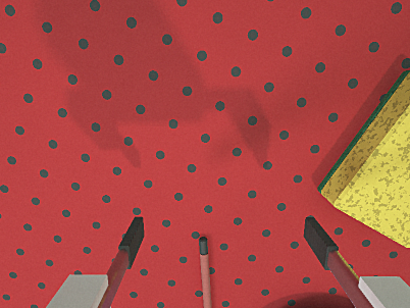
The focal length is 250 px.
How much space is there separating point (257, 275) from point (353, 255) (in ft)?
0.288

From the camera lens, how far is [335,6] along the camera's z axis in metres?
0.178

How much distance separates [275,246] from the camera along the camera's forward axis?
0.753ft

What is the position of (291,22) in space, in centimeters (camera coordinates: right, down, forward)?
(6.2, -9.5, 18.1)

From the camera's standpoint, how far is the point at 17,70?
0.192 metres

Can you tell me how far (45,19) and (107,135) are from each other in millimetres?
94

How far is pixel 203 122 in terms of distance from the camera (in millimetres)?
201

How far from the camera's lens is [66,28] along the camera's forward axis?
0.183 m

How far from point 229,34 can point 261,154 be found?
0.312ft

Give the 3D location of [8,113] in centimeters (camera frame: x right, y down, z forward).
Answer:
(-15.8, -3.3, 20.1)

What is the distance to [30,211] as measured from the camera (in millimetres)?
224

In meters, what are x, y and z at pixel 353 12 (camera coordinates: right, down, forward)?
(0.106, -0.101, 0.179)

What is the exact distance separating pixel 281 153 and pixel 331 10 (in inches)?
4.28

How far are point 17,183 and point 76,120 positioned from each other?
0.260ft

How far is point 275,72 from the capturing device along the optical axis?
19.0 cm

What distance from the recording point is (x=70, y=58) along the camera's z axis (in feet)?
0.620

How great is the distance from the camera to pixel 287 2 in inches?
6.99
